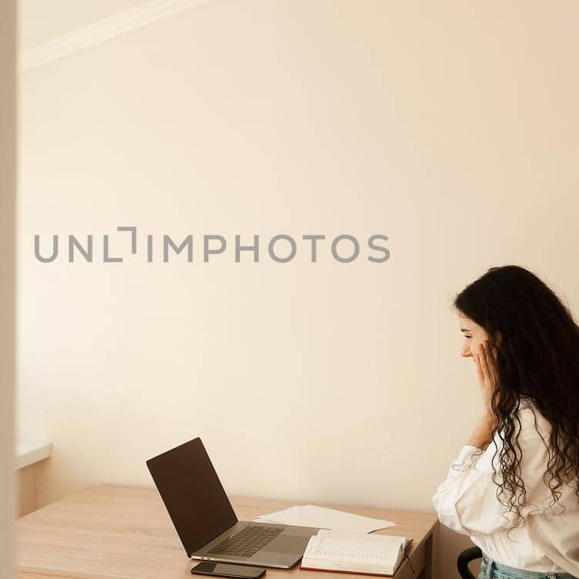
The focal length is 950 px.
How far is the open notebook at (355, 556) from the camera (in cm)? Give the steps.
Edge pixels: (304, 549), (404, 557)
True size: about 23.8 cm
Size in the image = sqrt((404 - 304)^2 + (557 - 549)^2) = 100 px
Depth = focal length * true size / size in the image = 950 * 23.8 / 100 = 226.1 cm
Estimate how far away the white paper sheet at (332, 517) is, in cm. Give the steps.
Edge pixels: (274, 511), (392, 526)
True size: about 33.5 cm
Size in the image = sqrt((392 - 274)^2 + (526 - 511)^2) = 119 px
Depth = focal length * true size / size in the image = 950 * 33.5 / 119 = 267.4 cm
